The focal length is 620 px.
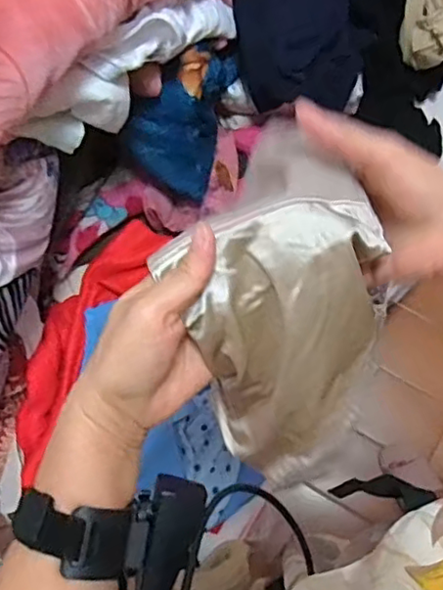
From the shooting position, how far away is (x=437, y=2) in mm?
876

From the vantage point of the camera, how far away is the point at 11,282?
587 millimetres

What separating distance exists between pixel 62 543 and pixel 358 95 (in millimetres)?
768

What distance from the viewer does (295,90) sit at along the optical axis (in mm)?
708

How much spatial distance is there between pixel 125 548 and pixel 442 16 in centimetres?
84.8

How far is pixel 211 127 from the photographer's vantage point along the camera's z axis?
0.72 m

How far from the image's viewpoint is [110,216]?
76.2cm

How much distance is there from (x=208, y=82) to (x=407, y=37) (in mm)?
395

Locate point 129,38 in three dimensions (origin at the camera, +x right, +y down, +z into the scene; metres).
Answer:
(-0.078, -0.225, 0.559)

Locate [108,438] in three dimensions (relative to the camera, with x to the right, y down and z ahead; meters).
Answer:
(-0.058, 0.076, 0.329)

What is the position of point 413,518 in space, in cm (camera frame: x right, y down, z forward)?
(10.4, 12.0, 32.3)

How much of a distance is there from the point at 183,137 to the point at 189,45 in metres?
0.09

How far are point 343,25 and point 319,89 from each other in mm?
119

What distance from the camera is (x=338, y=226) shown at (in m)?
0.33

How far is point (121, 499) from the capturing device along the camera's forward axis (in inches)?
13.09

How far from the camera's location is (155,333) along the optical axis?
310 millimetres

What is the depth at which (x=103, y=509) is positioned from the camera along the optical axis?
32.5cm
